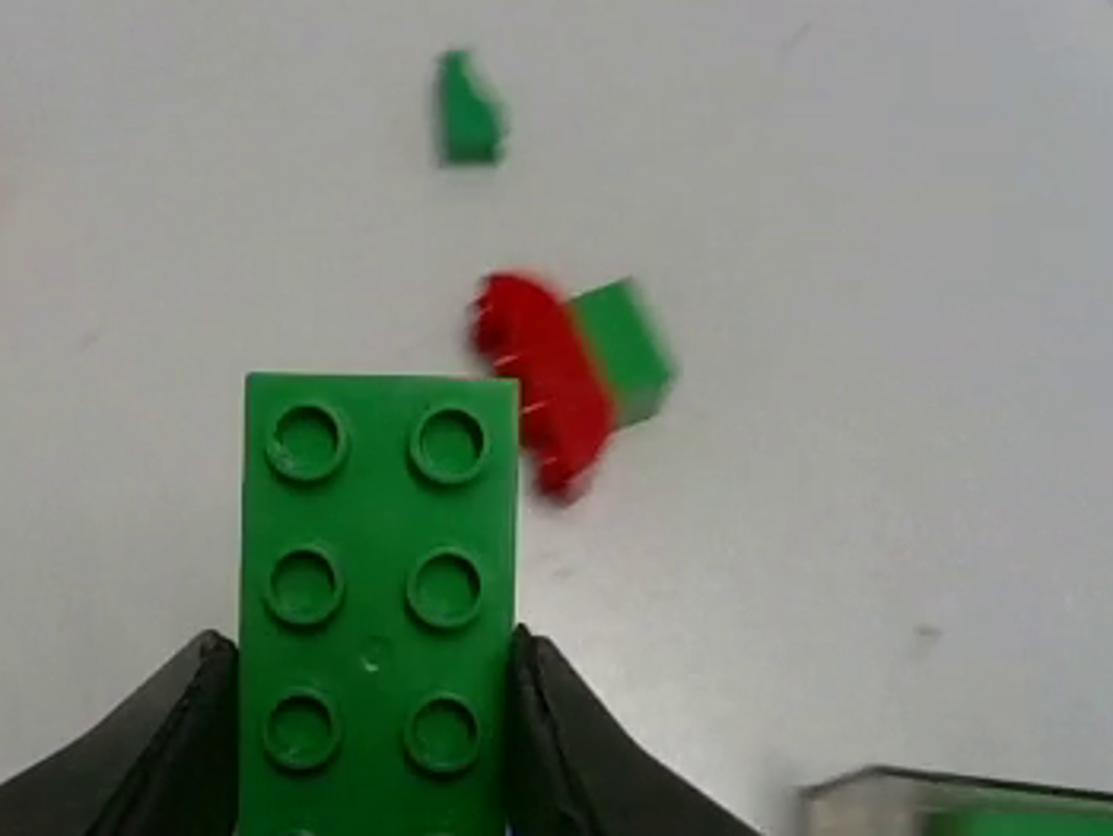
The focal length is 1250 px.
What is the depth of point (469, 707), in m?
0.139
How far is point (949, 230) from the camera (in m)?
0.361
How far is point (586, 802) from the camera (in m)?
0.094
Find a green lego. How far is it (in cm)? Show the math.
Position in the image: (376, 570)
Endpoints: (241, 646), (505, 654)
Span in the image = √((505 - 241)² + (654 - 646)²) = 264 px
True span ≈ 3.0 cm
Depth = focal length · true span / span in the image = 1250 · 3.0 / 264 = 14.2 cm
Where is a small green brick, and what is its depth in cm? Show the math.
Position in the image: (608, 316)
Endpoints: (600, 287), (654, 416)
Span in the image = √((654 - 600)² + (416 - 287)²) = 140 px
True span ≈ 3.8 cm
Depth = focal length · true span / span in the image = 1250 · 3.8 / 140 = 33.9 cm
